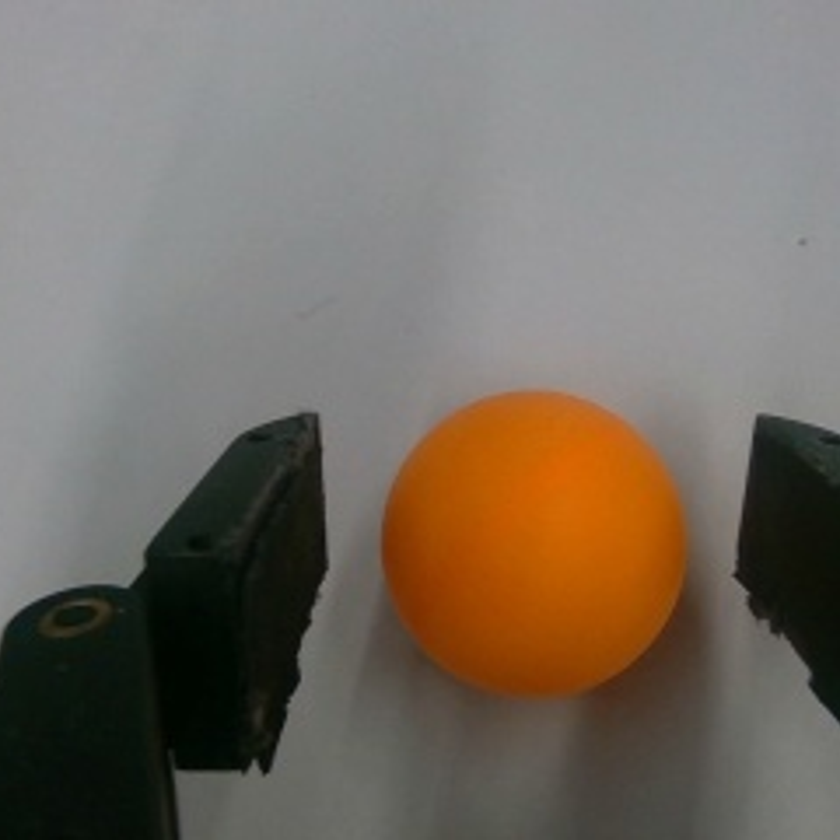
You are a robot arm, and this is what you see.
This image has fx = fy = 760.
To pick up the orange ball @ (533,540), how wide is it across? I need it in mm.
40

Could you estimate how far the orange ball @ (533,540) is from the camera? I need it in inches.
4

